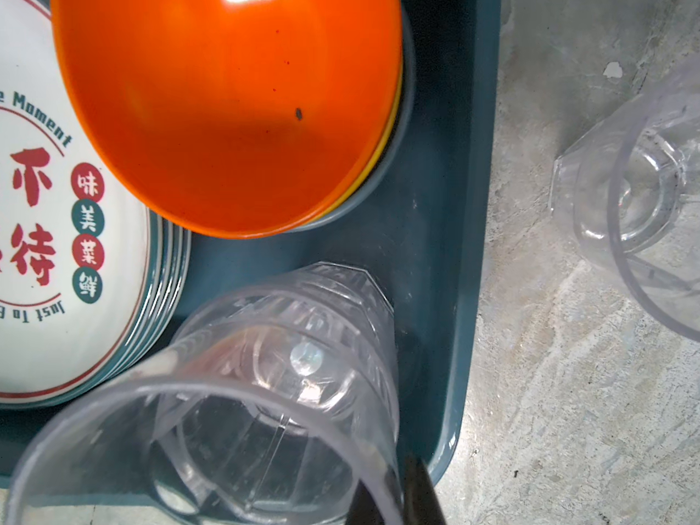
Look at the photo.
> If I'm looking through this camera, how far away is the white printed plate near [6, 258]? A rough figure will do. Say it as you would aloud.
One hundred ninety-five millimetres.
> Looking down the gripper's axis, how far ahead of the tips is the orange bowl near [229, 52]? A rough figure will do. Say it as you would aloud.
Ninety-nine millimetres.
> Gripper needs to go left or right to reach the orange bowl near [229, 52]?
Left.
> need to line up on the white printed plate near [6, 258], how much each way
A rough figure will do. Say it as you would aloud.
Two hundred two millimetres left / three millimetres up.
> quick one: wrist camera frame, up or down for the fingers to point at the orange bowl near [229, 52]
Up.
